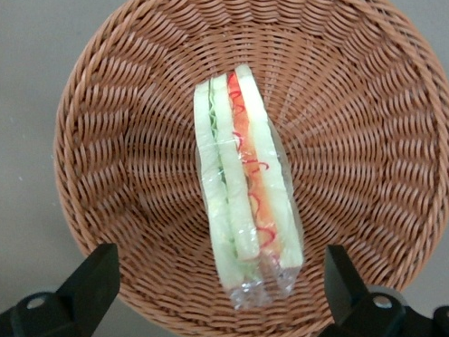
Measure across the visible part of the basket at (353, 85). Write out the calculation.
Physical size: about 29.0 cm
Edges: (80, 246), (431, 50)
Size in pixels = sqrt((431 - 80)^2 + (246 - 50)^2) = 402 px
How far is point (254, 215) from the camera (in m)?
0.197
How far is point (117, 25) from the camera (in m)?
0.237
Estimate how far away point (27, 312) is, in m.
0.099
